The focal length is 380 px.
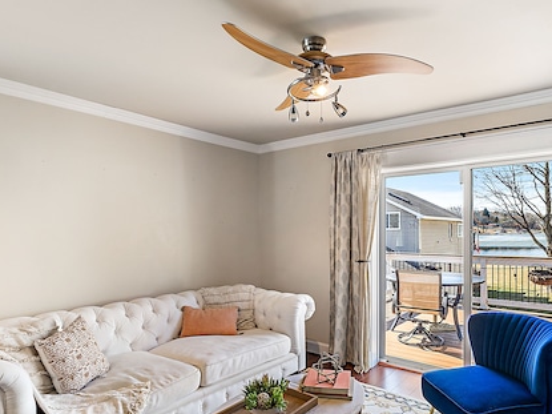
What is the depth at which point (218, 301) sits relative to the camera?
3826 millimetres

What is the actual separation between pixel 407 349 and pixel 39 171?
3.77 meters

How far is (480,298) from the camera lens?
11.0 ft

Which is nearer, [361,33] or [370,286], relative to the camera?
[361,33]

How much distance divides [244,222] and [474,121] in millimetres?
2768

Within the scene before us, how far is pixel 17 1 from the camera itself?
6.63 ft

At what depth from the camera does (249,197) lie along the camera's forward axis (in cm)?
488

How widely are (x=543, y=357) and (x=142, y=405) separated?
2345mm

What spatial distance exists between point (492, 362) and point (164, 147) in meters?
3.48

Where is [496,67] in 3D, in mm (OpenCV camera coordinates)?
(1496, -937, 2536)

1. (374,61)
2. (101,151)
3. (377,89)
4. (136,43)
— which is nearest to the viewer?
(374,61)

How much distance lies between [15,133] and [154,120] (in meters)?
1.18

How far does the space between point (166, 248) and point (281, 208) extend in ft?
4.76

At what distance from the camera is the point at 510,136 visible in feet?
10.3

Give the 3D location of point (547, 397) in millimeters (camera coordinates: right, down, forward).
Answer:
(1542, 1079, 1993)

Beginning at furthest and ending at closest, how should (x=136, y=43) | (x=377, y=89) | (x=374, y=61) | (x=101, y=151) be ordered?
(x=101, y=151), (x=377, y=89), (x=136, y=43), (x=374, y=61)

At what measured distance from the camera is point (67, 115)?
11.1ft

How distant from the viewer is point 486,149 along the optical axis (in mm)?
3259

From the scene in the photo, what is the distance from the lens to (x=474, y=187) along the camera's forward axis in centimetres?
344

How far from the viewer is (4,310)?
297 cm

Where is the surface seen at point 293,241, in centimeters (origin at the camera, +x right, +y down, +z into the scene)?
(23, 43, 461)

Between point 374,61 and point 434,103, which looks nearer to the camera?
point 374,61
